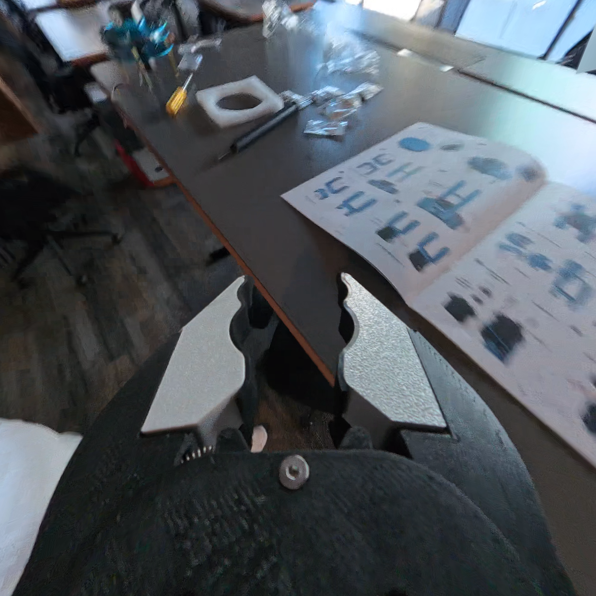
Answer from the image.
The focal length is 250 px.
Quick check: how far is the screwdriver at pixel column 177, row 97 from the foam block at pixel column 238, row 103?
Best guess: 10.6 cm.
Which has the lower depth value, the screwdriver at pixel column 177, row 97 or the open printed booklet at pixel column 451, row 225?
The open printed booklet, by the look of it.
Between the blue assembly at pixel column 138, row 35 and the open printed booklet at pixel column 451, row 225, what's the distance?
Roughly 60.4 cm in a straight line.
